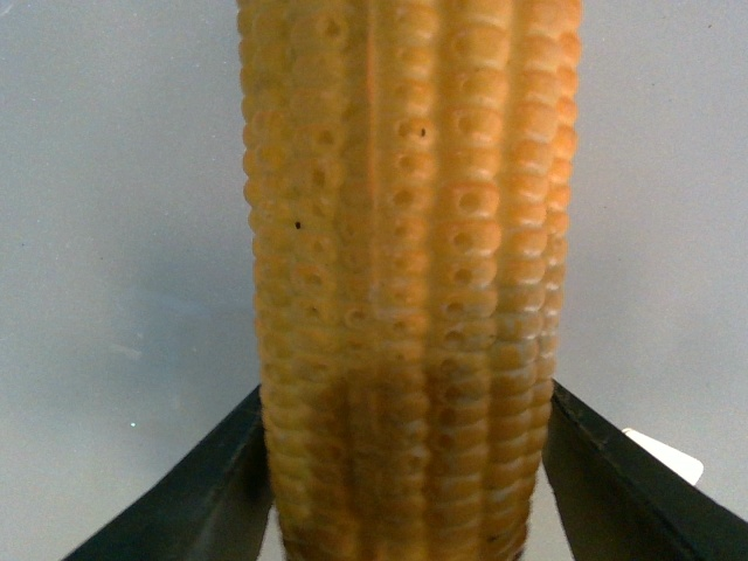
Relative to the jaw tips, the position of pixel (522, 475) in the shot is lower.
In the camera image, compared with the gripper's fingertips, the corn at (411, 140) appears higher.
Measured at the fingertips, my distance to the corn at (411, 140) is 0.059 m.
